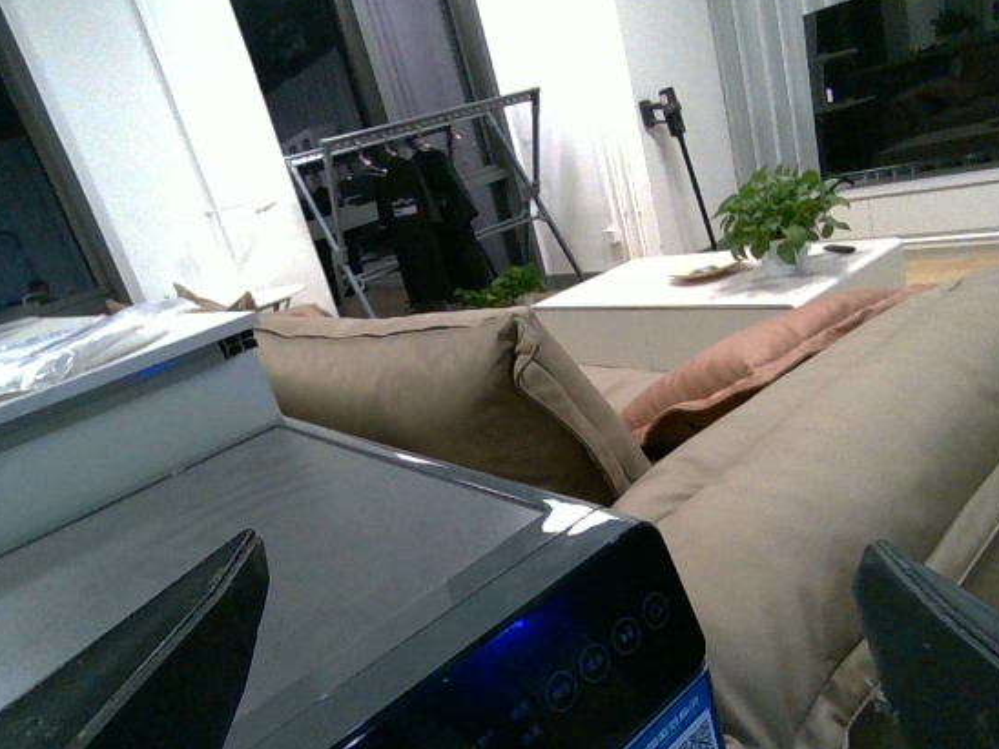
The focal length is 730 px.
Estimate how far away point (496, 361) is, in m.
0.76
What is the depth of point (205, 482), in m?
0.69
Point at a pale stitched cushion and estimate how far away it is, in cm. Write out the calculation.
Position in the image: (908, 434)
Edges: (725, 419), (965, 574)
Span in pixels = sqrt((965 - 725)^2 + (574 - 419)^2) = 286 px
Actual span: about 27.3 cm
Distance = focal length * actual span / span in pixels = 730 * 27.3 / 286 = 69.7 cm
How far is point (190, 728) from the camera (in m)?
0.08
